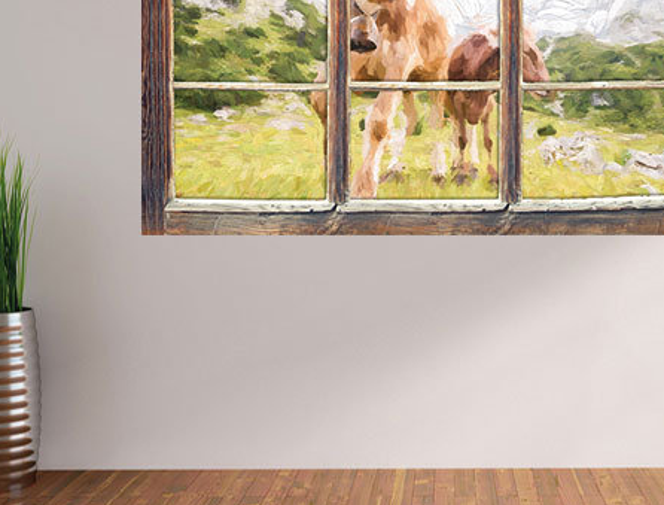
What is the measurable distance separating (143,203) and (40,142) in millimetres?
450

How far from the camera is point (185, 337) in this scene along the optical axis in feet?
13.5

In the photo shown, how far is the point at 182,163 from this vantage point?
4189 mm

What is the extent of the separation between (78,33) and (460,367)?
1947 mm

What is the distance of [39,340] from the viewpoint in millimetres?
4196

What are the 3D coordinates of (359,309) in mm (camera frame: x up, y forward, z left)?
(-215, 4037, -112)

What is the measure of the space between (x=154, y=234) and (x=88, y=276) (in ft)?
0.96

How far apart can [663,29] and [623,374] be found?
1.37 metres

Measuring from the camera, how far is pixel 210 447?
4.13 metres

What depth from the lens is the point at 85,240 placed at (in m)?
4.14

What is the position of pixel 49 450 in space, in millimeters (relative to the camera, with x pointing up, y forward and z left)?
(-746, 4199, 1060)

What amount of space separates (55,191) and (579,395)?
216 cm

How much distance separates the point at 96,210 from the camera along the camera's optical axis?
4129mm

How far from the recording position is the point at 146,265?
162 inches

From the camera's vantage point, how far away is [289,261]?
4.06 meters

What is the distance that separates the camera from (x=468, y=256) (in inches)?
157

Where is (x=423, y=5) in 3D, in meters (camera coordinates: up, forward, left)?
(0.99, 4.08, -0.37)

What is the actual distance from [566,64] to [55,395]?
2.37m
